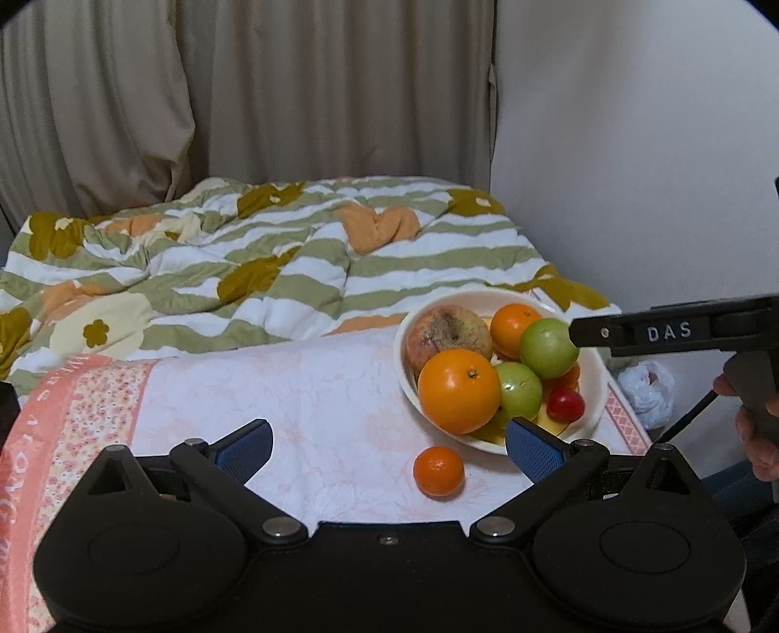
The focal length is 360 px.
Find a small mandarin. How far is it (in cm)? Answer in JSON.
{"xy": [438, 471], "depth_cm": 23.7}
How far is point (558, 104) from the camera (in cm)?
78.8
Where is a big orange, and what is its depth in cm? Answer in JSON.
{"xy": [459, 391], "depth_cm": 22.8}
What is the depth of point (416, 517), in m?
0.239
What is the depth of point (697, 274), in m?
0.524
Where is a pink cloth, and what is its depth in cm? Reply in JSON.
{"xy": [317, 390], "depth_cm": 32.1}
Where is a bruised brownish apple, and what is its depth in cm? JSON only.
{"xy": [448, 336], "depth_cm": 28.4}
